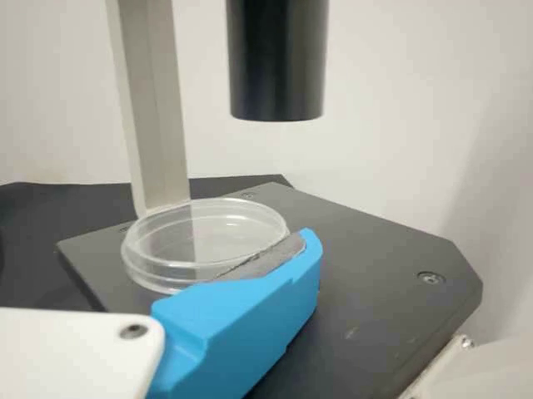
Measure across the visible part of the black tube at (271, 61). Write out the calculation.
True span: about 4.2 cm
Opposite edges: (228, 61), (325, 61)
Apparent span = 325 - 228 = 97 px
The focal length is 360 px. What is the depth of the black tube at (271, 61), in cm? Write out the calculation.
Distance from the camera = focal length * true span / apparent span = 360 * 4.2 / 97 = 15.6 cm
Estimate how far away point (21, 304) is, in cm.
46.0
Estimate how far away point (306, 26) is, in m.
0.15
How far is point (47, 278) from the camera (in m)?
0.51
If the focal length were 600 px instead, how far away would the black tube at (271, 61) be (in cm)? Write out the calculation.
Distance from the camera = focal length * true span / apparent span = 600 * 4.2 / 97 = 26.0 cm
